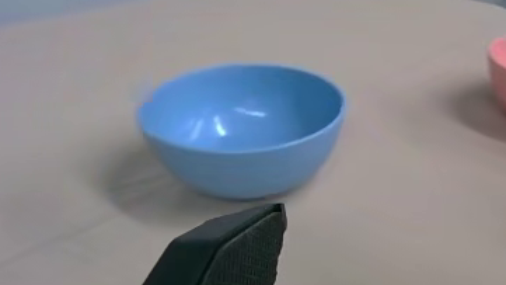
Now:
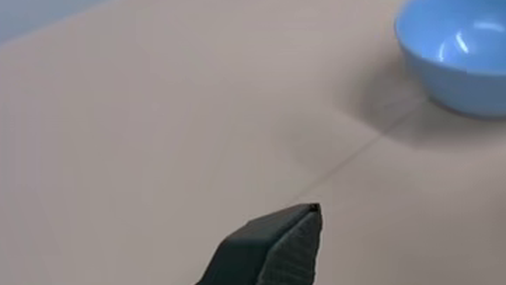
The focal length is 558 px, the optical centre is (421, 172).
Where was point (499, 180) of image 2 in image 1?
hidden
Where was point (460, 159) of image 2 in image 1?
hidden
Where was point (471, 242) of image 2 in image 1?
out of view
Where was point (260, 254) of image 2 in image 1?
on the gripper
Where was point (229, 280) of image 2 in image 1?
on the gripper
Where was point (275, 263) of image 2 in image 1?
on the gripper
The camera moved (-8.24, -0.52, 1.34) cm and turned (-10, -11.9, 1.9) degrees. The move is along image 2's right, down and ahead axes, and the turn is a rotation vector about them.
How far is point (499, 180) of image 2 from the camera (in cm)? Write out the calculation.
Same point in image 1: hidden, so can't triangulate
Depth ≈ 31.4 cm
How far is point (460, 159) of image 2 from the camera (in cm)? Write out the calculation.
Same point in image 1: hidden, so can't triangulate
Depth ≈ 33.1 cm
